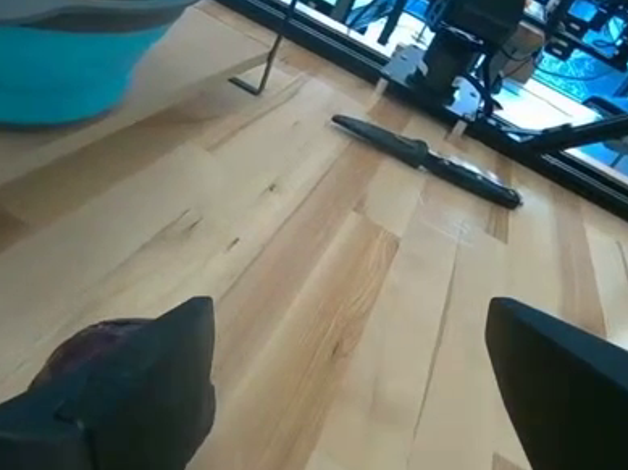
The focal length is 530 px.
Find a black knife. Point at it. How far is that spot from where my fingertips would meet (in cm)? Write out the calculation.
Where the fingertips would meet: pixel (362, 321), depth ≈ 11.0 cm
Black knife: pixel (404, 149), depth ≈ 50.8 cm
Forward = object depth - fingertip depth = 50.8 - 11.0 = 39.8 cm
Right of the fingertips ≈ 7.8 cm
Down from the fingertips ≈ -9.7 cm
Distance = √(forward² + right² + down²) = √(39.8² + 7.8² + (-9.7)²) = 41.7 cm
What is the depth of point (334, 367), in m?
0.276
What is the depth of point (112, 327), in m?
0.192
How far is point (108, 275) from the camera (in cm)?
26.6
